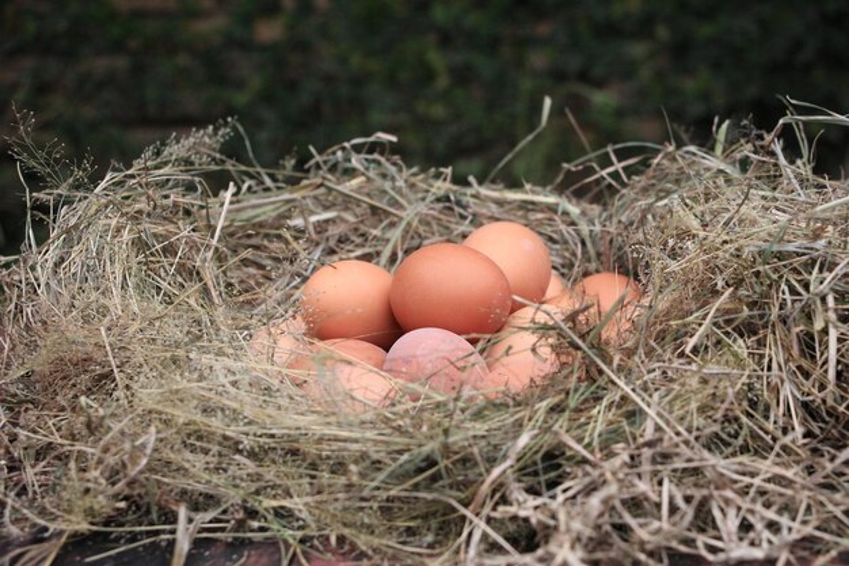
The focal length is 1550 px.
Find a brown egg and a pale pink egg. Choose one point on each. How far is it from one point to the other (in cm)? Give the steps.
Brown egg: pixel (450, 291), depth ≈ 72.9 cm
Pale pink egg: pixel (437, 361), depth ≈ 68.9 cm
Difference across the image ≈ 3.2 cm
Depth difference = 72.9 - 68.9 = 4.0 cm
Total distance = sqrt(difference across the image^2 + depth difference^2) = sqrt(3.2^2 + 4.0^2) = 5.1 cm
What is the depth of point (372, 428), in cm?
62.8
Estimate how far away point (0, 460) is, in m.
0.642
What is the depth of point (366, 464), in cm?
61.1
